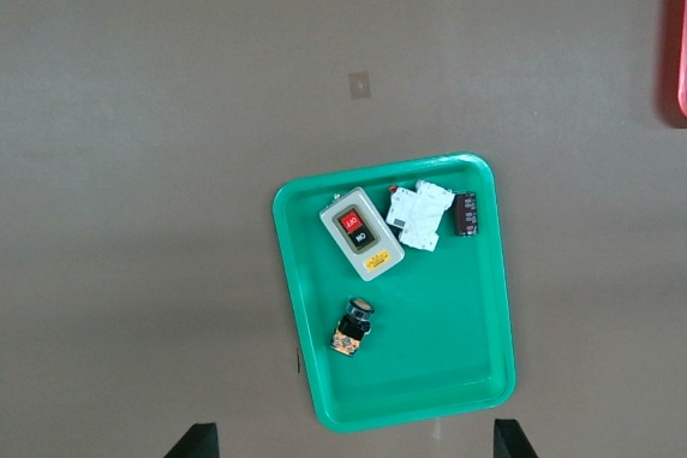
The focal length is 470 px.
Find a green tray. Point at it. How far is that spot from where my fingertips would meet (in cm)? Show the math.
Where the fingertips would meet: at (358, 430), depth ≈ 16.4 cm
Green tray: at (434, 357), depth ≈ 62.4 cm
Forward = object depth - fingertip depth = 62.4 - 16.4 = 46.0 cm
Right of the fingertips ≈ 7.2 cm
Down from the fingertips ≈ 7.6 cm
Distance = sqrt(forward^2 + right^2 + down^2) = sqrt(46.0^2 + 7.2^2 + 7.6^2) = 47.2 cm
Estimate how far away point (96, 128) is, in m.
0.547
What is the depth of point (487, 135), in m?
0.570
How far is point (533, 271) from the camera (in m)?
0.608
